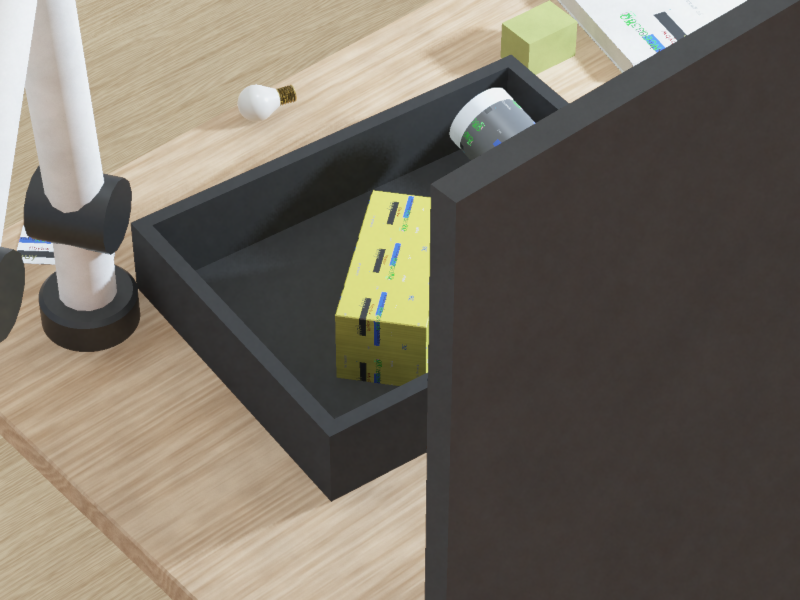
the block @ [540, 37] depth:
2.28 meters
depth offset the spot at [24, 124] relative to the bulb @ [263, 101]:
0.96 meters
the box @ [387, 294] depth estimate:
1.98 meters
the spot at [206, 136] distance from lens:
2.24 meters
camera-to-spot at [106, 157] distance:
3.15 meters
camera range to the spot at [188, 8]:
3.38 meters
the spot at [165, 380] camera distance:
2.01 meters
